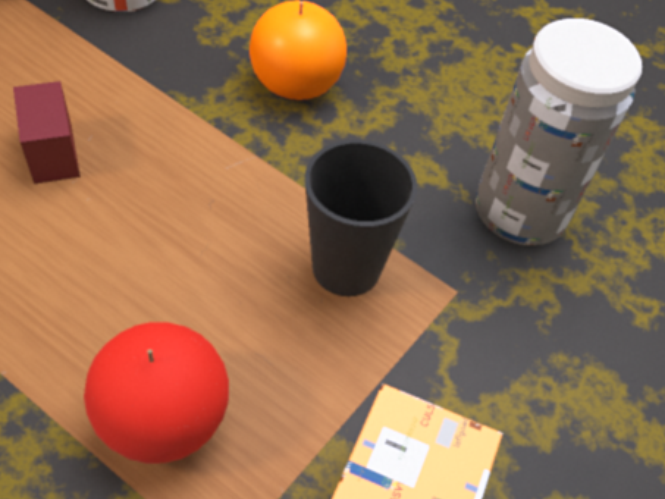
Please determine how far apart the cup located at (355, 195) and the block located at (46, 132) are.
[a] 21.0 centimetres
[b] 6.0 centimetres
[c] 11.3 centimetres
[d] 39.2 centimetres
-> [a]
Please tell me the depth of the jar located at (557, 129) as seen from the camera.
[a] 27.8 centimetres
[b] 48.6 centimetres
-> [b]
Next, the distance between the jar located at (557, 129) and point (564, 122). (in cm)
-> 0.7 centimetres
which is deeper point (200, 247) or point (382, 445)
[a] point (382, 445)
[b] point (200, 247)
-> [b]
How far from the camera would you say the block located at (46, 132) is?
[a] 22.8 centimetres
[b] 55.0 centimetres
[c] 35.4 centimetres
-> [b]
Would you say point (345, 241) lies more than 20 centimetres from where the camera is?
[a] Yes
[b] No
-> [a]
